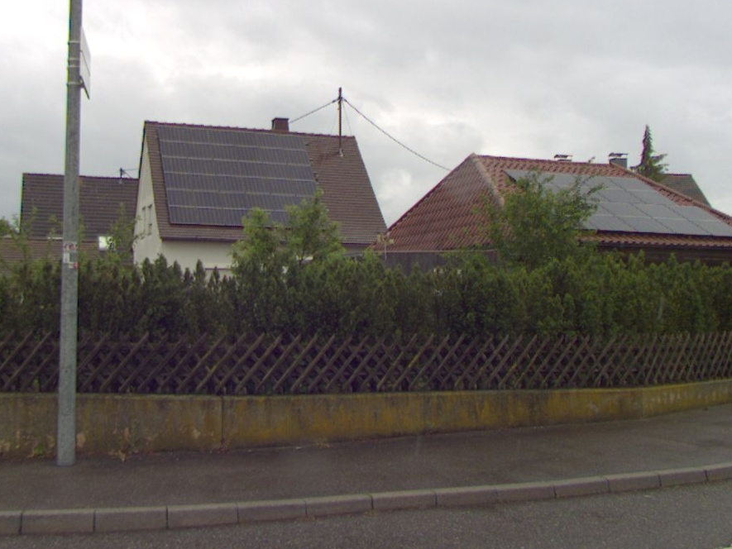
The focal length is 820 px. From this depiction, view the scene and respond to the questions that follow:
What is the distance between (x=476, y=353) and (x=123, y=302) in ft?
12.8

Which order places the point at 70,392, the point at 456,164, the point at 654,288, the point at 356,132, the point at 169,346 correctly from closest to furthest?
the point at 70,392 → the point at 169,346 → the point at 654,288 → the point at 456,164 → the point at 356,132

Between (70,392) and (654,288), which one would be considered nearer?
(70,392)

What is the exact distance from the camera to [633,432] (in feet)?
29.6

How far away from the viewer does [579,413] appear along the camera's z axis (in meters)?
9.49

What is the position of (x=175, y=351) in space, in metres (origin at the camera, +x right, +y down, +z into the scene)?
(-1.82, 0.71, 7.66)

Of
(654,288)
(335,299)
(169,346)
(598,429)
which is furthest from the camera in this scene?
(654,288)

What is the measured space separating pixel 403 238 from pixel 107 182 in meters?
33.5

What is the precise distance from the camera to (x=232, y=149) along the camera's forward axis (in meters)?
33.2

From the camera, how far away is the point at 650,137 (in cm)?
4777

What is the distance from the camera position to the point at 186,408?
24.8 ft

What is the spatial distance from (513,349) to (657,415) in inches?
77.0

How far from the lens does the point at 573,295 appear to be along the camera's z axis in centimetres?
979

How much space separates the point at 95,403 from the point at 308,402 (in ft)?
6.74

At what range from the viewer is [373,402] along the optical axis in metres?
8.35

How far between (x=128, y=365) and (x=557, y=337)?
4853 mm

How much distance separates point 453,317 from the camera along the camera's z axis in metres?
9.04

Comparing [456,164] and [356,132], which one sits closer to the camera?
[456,164]

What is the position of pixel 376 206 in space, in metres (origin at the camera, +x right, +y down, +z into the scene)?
(0.34, -2.66, 33.92)

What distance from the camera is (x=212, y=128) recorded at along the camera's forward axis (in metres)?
33.4

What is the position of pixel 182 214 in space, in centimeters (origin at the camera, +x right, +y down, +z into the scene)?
(-678, -215, 2977)

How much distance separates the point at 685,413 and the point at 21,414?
7.43m
